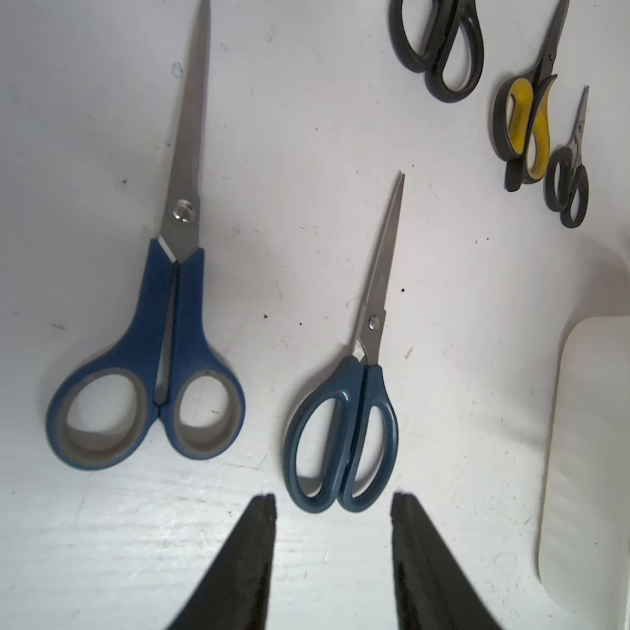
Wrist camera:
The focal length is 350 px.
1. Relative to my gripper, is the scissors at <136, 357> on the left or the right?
That's left.
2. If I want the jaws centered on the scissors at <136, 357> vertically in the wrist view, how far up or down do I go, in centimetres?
1.5 cm up.
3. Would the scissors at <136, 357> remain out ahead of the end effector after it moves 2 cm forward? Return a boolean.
true
